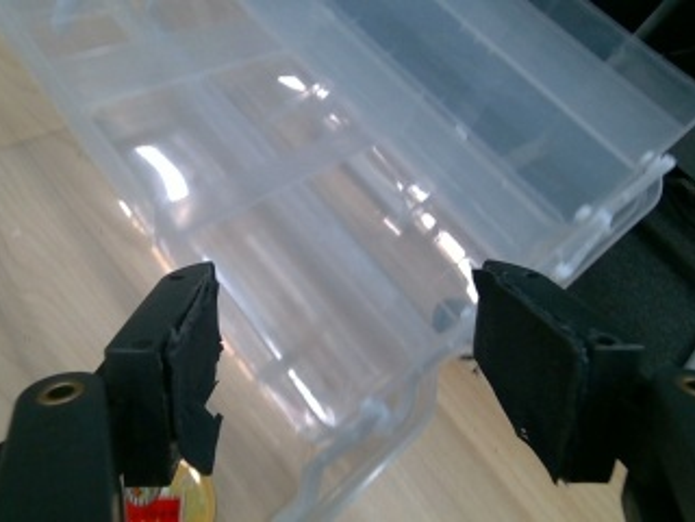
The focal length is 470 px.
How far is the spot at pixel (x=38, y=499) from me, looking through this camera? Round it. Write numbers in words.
five centimetres
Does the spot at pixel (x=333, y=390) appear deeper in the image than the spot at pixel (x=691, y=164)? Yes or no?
no
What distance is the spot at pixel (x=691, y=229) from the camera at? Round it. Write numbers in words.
one hundred seventy-one centimetres
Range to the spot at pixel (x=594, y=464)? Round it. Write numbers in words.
eight centimetres
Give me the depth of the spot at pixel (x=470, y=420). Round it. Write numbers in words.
thirty-two centimetres
